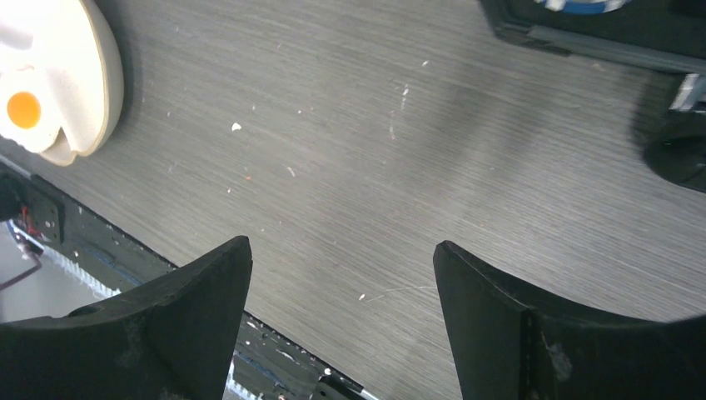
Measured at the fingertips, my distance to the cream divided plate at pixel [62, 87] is 382 millimetres.
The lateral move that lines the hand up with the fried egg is 344 millimetres to the left.
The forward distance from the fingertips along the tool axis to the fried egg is 235 millimetres.
